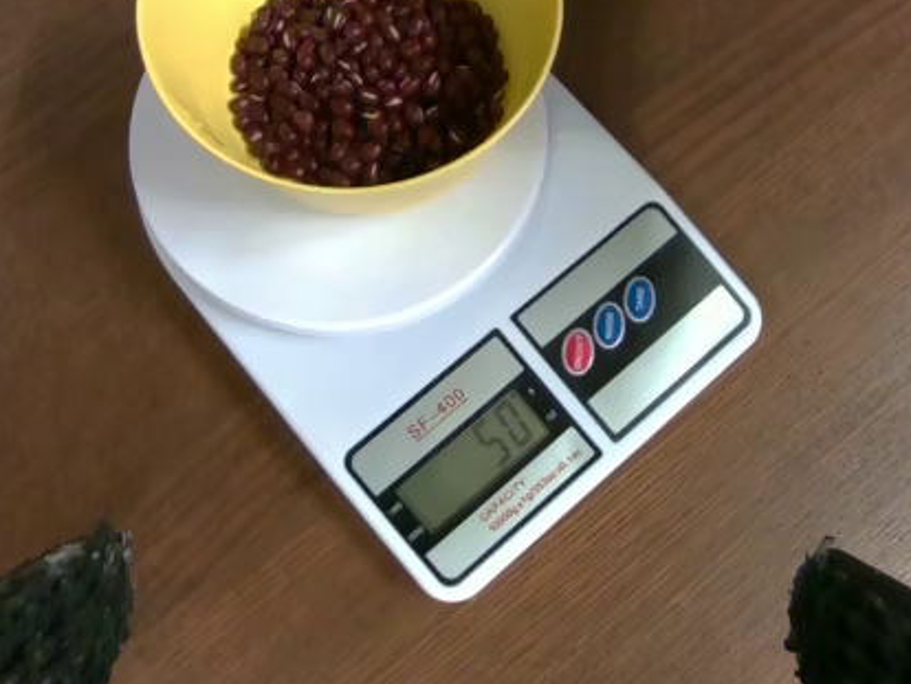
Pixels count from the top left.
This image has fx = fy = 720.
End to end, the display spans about 5.1 cm.
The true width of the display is 2.0 cm.
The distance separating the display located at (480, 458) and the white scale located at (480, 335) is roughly 4.1 cm.
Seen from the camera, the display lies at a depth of 23.8 cm.
